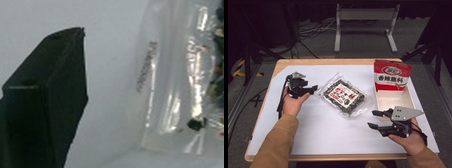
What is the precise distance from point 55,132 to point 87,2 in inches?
6.24

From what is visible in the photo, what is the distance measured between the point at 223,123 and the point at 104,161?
0.065m

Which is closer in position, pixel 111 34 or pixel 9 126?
pixel 9 126

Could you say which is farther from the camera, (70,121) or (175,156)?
(175,156)

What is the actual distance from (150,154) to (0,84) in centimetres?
9.3

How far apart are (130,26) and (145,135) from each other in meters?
0.075

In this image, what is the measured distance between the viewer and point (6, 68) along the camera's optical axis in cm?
20.2

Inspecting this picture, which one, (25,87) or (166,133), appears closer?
(25,87)

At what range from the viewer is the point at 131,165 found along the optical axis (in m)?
0.174

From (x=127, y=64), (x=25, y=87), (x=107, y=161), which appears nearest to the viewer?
(x=25, y=87)

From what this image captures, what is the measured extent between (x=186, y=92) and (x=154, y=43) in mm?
42

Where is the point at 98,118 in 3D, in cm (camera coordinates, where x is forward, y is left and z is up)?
(18.6, 0.7, -1.9)

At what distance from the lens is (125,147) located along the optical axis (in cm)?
17.8

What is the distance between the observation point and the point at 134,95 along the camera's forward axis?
0.193 metres

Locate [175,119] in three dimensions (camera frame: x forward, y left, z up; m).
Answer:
(0.177, -0.035, -0.019)

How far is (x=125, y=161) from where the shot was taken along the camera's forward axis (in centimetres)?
17.5

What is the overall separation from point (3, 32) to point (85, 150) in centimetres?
9.3

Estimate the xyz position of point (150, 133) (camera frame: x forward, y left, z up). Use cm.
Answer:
(18.1, -2.1, -2.7)

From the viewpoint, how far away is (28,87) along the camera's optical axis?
3.03 inches

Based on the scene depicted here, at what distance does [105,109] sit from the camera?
0.620ft

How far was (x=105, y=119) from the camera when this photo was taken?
186mm

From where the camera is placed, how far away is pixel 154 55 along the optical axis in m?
0.202

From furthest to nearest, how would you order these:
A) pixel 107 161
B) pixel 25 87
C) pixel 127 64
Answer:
pixel 127 64 → pixel 107 161 → pixel 25 87
